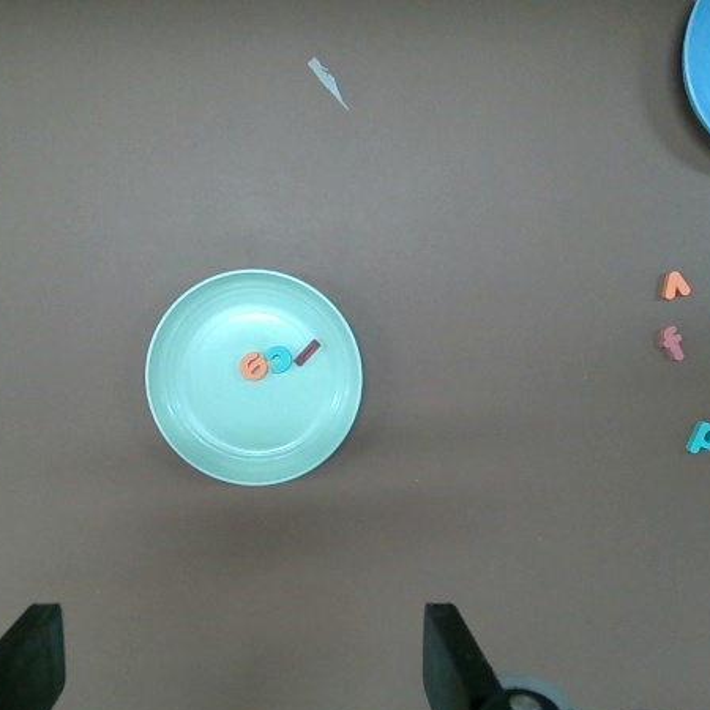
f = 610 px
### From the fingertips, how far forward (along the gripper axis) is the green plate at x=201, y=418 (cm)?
41.4 cm

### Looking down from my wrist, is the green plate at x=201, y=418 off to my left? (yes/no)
Yes

